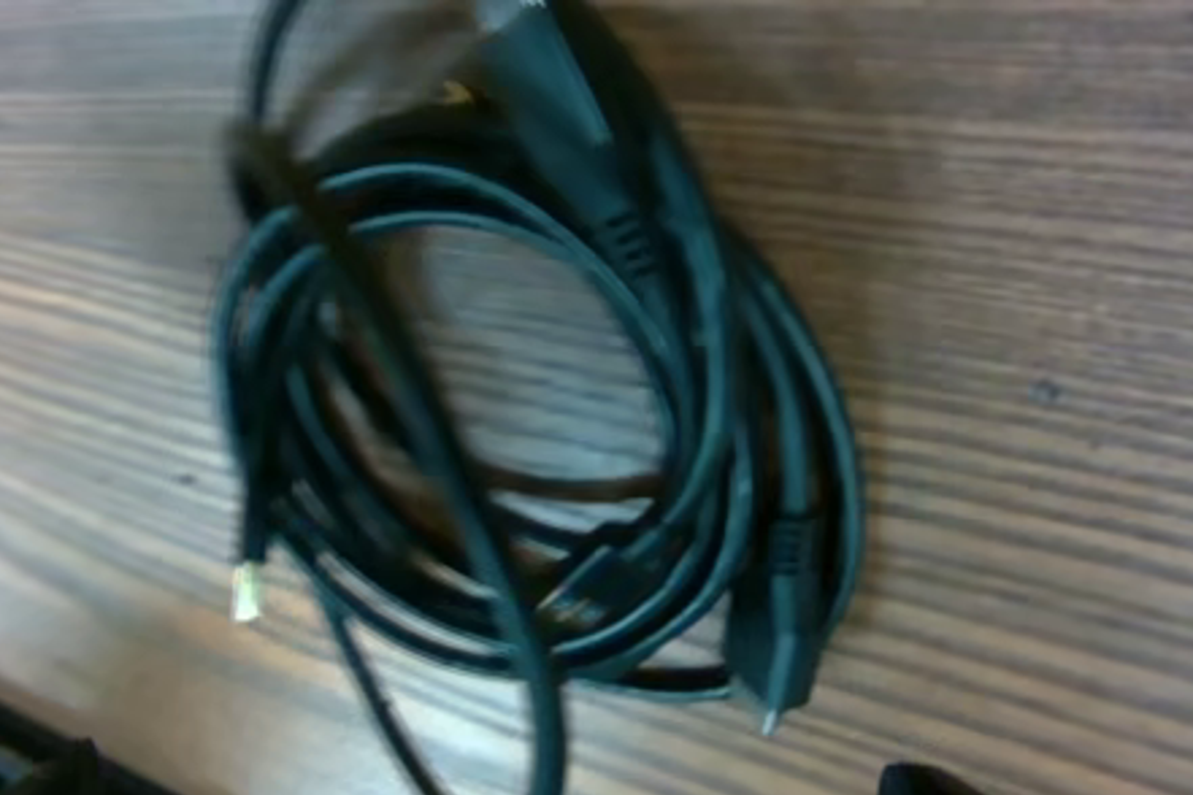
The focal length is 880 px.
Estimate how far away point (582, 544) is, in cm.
16.4
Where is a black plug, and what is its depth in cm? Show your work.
Position in the image: (775, 593)
Opposite edges: (729, 624), (818, 624)
Span in the image = 818 - 729 = 89 px
Physical span ≈ 1.7 cm
Depth = focal length * physical span / span in the image = 880 * 1.7 / 89 = 16.8 cm
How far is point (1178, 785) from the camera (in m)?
0.159
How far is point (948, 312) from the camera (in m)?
0.143
